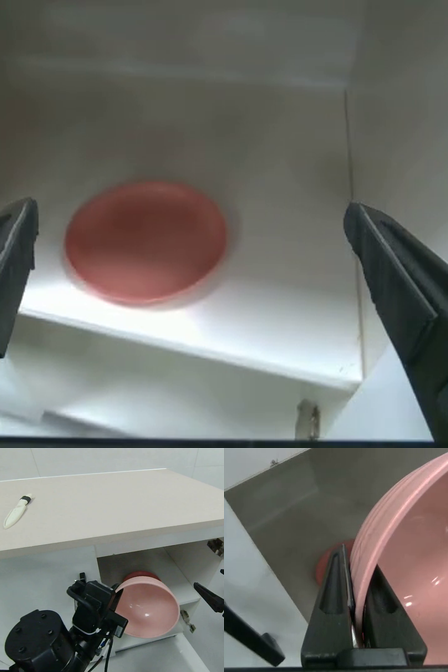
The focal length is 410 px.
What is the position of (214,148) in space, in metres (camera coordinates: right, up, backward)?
(-0.014, 0.106, -0.583)

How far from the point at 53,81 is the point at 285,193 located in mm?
466

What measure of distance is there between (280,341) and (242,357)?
39 millimetres

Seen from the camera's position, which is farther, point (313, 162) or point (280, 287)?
point (313, 162)

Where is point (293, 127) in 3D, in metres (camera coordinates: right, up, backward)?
(0.100, 0.143, -0.625)

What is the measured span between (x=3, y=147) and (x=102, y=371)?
37.7cm

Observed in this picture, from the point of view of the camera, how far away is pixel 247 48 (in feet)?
2.095

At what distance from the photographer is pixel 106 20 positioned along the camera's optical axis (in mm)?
636

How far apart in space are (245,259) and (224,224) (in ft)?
0.164

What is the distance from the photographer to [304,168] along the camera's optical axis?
55.6cm

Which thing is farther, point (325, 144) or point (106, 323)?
point (325, 144)

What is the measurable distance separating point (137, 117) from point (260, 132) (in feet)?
0.627

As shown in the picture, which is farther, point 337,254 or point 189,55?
point 189,55

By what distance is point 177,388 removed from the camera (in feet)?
1.988

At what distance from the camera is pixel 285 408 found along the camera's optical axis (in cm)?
58.9

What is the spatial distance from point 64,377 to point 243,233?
1.255 feet

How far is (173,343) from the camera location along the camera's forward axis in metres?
0.359

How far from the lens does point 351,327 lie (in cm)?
38.3

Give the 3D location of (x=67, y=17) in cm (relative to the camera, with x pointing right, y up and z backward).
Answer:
(-25.8, 34.3, -64.2)

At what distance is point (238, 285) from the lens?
16.18 inches

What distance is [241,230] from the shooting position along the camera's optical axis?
18.40 inches
